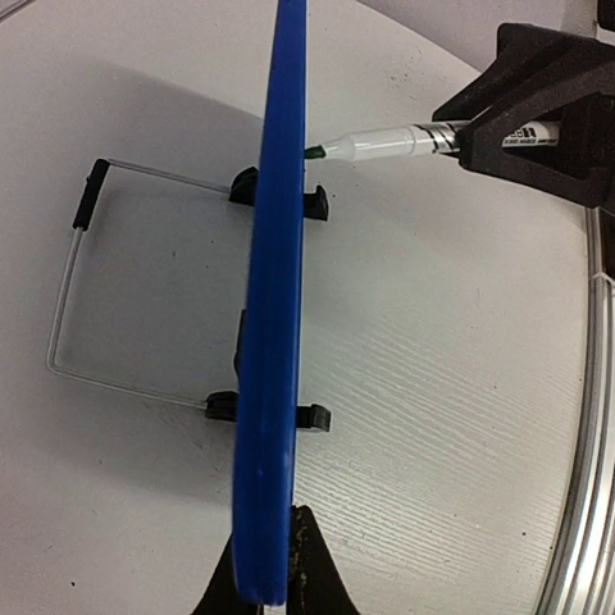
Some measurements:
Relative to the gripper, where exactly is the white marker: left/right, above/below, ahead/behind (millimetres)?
Right 40 mm / up 78 mm / forward 69 mm.

